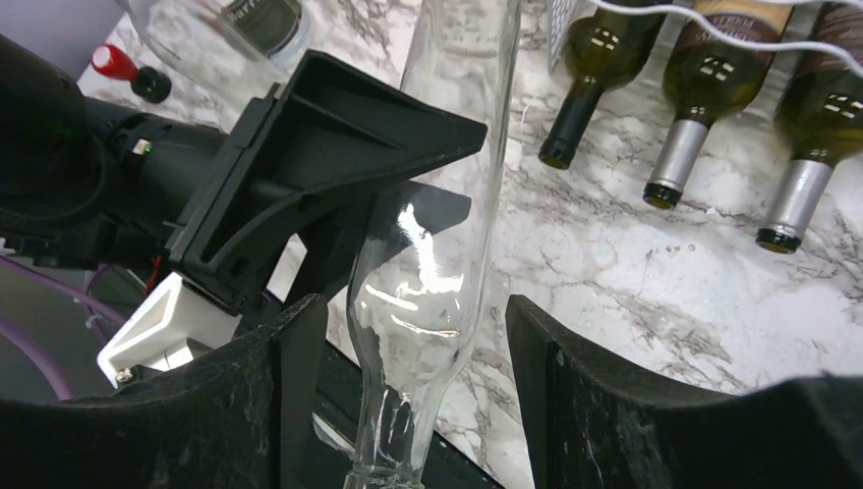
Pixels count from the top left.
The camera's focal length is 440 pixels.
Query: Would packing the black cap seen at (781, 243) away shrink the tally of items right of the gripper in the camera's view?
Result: yes
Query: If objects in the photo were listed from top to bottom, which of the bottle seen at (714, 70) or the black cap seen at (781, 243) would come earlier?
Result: the bottle
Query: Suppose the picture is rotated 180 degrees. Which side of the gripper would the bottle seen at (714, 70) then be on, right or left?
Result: left
